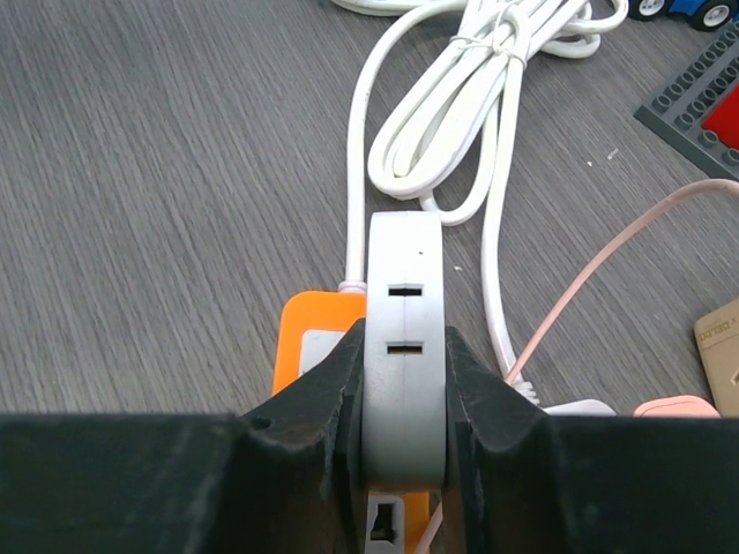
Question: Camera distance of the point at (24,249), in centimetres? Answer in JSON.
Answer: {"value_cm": 19.9}

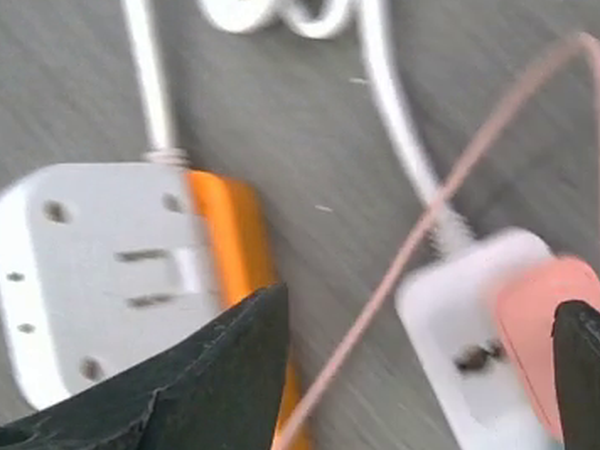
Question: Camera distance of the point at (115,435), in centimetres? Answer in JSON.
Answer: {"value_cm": 8.2}

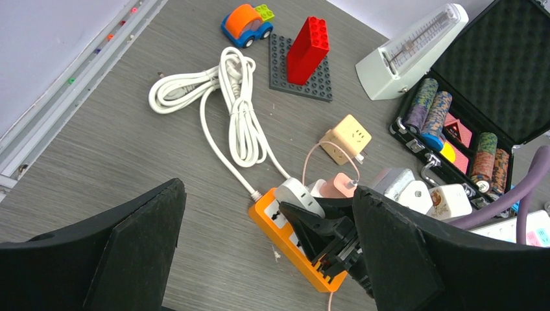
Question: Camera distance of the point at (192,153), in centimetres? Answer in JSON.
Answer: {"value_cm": 40.2}

